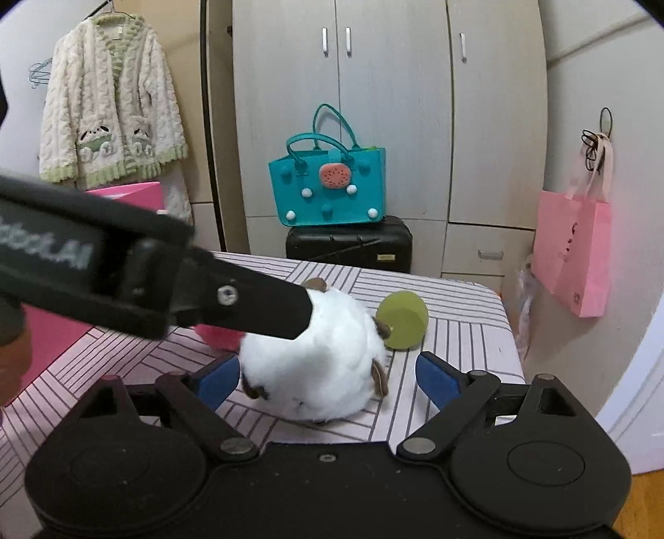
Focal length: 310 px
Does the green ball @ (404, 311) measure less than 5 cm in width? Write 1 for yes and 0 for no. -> 1
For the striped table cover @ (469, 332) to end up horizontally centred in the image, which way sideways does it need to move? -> left
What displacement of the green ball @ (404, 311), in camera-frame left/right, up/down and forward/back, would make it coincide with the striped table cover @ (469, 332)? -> right 6.4 cm / down 2.0 cm / forward 2.6 cm
